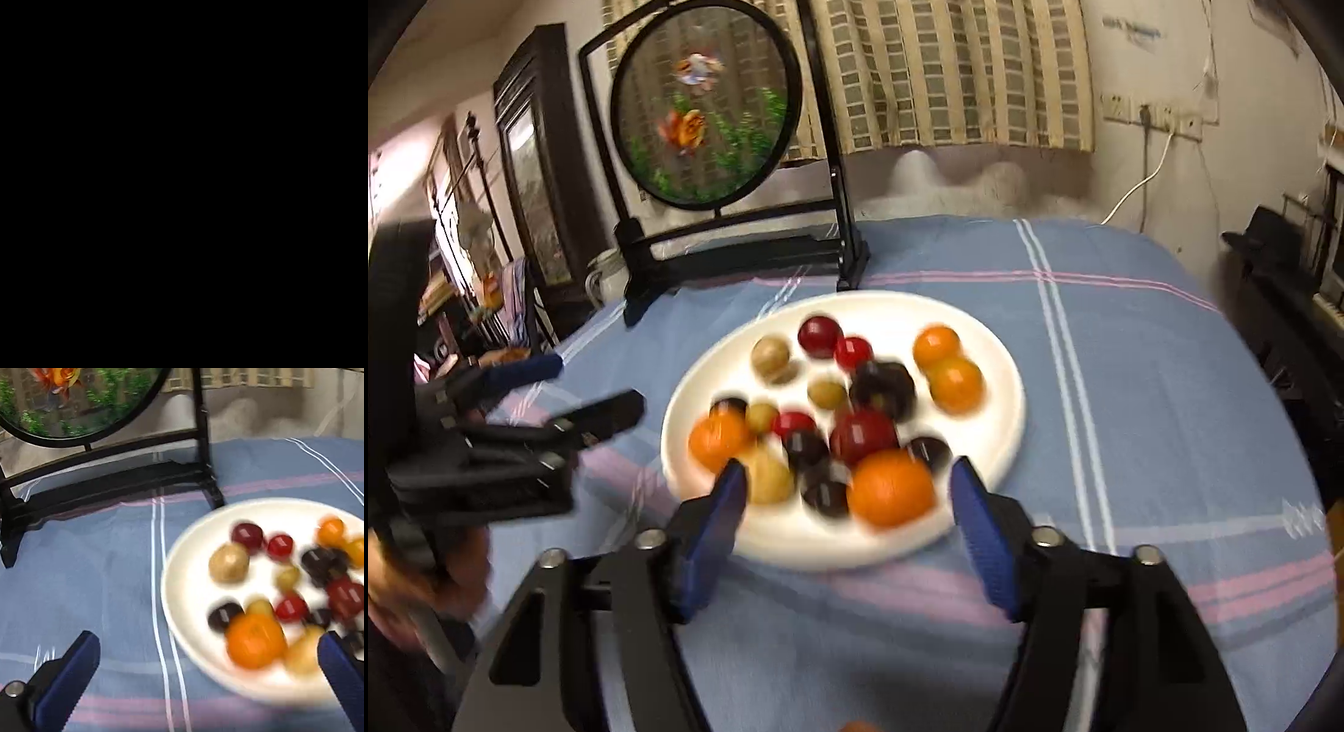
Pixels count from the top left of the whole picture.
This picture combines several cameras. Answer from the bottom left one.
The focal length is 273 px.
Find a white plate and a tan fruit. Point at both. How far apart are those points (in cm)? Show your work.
White plate: at (183, 544), depth ≈ 28.5 cm
Tan fruit: at (229, 563), depth ≈ 25.7 cm
Offset across the image ≈ 4.9 cm
Depth offset = 28.5 − 25.7 = 2.8 cm
Straight-line distance = √(offset across the image² + depth offset²) = √(4.9² + 2.8²) = 5.6 cm
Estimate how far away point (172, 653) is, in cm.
22.4
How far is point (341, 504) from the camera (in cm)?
36.0
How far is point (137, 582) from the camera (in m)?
0.290
